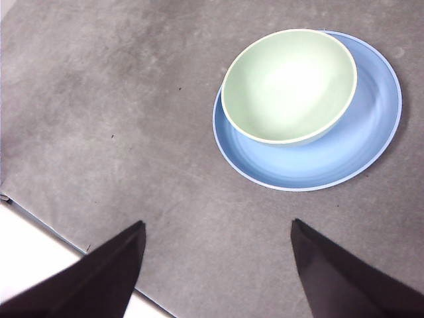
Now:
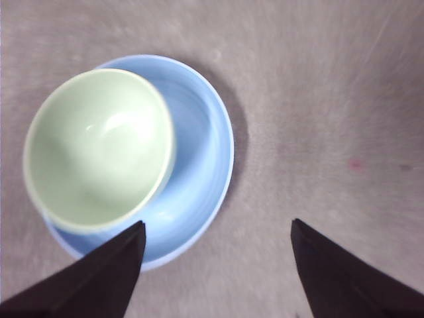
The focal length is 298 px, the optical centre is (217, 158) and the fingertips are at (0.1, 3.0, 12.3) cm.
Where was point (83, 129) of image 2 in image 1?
[261, 75]
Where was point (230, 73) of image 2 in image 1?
[408, 70]
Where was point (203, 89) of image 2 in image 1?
[381, 73]
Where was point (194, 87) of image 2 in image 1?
[372, 70]
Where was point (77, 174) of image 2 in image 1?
[247, 107]
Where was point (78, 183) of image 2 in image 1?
[247, 114]
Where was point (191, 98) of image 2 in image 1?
[364, 78]
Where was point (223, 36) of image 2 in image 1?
[411, 39]
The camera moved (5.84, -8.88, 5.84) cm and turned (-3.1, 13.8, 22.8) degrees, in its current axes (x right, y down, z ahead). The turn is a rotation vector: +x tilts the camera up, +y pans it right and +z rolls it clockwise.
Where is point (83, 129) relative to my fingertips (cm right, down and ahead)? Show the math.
Same point in image 1: (261, 75)
Lens distortion: small
With the camera's turn undone = (261, 75) rotated by (3.1, -13.8, -22.8) degrees = (151, 60)
Disparity in y = 60 − 129 = -69 px
Pixels from centre = 60 − 158 = -98 px
Depth = (focal length × move down − pixels from centre × move ahead) ÷ disparity = (298 × (-8.88) − (-98) × 5.84) ÷ (-69) = (-2646.24 − (-572.32)) ÷ (-69) = -2073.92 ÷ (-69) = 30.1 cm
Right of the camera = (x − centre x) × depth ÷ focal length = (83 − 217) × 30.1 ÷ 298 = -13.5 cm
Down from the camera = (y − centre y) × depth ÷ focal length = (129 − 158) × 30.1 ÷ 298 = -2.9 cm
Offset = (right, down, depth) − fingertips = (-13.5, -2.9, 30.1) − (0.1, 3.0, 12.3) = (-13.6, -5.9, 17.8) cm
Would the fingertips close on that exact spot? no
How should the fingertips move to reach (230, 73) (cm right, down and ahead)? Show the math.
Same point in image 1: (408, 70)
Lens distortion: small
With the camera's turn undone = (408, 70) rotated by (3.1, -13.8, -22.8) degrees = (277, 13)
Disparity in y = 13 − 73 = -60 px
Pixels from centre = 13 − 158 = -145 px
Depth = (focal length × move down − pixels from centre × move ahead) ÷ disparity = (298 × (-8.88) − (-145) × 5.84) ÷ (-60) = (-2646.24 − (-846.8)) ÷ (-60) = -1799.44 ÷ (-60) = 30.0 cm
Right of the camera = (x − centre x) × depth ÷ focal length = (230 − 217) × 30.0 ÷ 298 = 1.3 cm
Down from the camera = (y − centre y) × depth ÷ focal length = (73 − 158) × 30.0 ÷ 298 = -8.6 cm
Offset = (right, down, depth) − fingertips = (1.3, -8.6, 30.0) − (0.1, 3.0, 12.3) = (1.2, -11.6, 17.7) cm
Would the fingertips close on that exact spot? no
